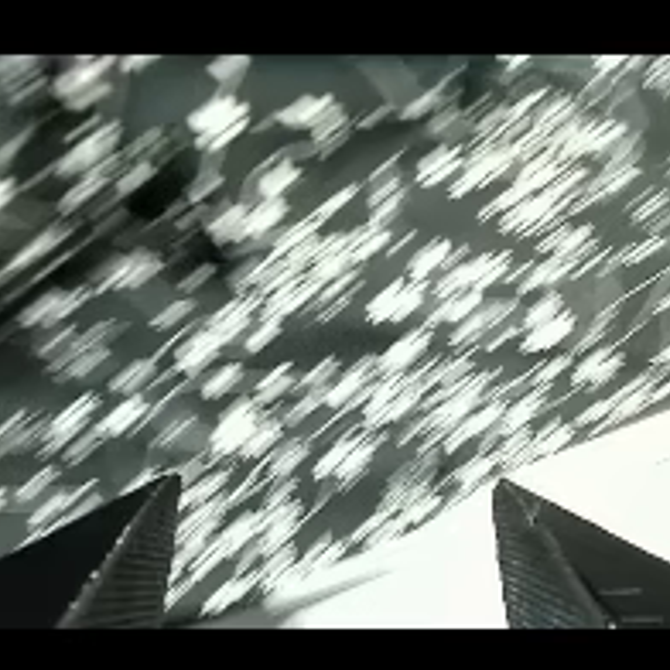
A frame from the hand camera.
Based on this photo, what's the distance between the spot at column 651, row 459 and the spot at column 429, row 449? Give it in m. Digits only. 0.122
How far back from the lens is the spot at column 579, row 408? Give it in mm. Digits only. 359
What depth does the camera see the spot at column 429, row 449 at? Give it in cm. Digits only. 34.3
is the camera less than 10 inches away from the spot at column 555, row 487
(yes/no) No
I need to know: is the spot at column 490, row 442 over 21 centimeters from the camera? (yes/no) Yes
